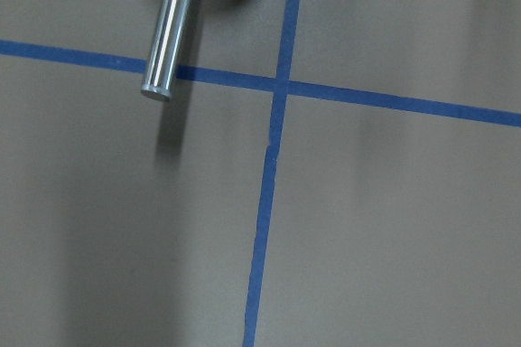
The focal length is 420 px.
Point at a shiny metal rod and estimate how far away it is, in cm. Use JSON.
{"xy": [160, 71], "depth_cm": 24.9}
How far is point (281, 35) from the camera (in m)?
0.305
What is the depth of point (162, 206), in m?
0.312
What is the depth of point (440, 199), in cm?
32.2
